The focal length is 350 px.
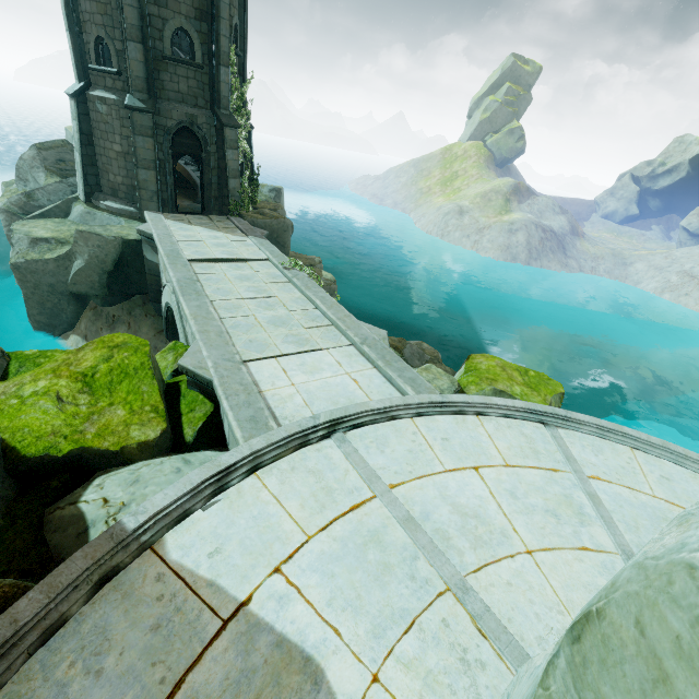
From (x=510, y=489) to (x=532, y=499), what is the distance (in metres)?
0.34

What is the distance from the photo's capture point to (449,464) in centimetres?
591

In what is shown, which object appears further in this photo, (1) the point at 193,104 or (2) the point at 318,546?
(1) the point at 193,104

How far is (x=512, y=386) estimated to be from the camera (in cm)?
1218

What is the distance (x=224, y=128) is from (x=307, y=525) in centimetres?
1687

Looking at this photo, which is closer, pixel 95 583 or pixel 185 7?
pixel 95 583

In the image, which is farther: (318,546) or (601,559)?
(601,559)

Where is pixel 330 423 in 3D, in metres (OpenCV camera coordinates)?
(-0.33, 1.28, 6.06)

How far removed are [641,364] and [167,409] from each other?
41.5m

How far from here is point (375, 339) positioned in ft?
29.2

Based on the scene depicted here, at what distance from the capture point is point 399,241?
170 feet

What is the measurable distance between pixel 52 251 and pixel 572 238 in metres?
54.1

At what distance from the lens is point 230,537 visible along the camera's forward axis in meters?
4.27

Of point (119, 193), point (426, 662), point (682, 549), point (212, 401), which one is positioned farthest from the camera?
point (119, 193)

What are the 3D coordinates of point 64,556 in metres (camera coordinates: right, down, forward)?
(-3.59, 2.61, 4.41)

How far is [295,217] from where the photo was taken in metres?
63.1

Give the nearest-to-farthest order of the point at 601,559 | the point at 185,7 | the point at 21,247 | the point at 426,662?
1. the point at 426,662
2. the point at 601,559
3. the point at 185,7
4. the point at 21,247

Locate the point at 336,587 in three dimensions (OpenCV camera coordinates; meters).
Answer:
(-0.14, 2.73, 4.02)

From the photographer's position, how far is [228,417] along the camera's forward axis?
579cm

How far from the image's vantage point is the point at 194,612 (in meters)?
3.59

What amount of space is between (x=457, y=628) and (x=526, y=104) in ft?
261

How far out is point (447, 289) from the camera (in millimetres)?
38750

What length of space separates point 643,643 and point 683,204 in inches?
3461
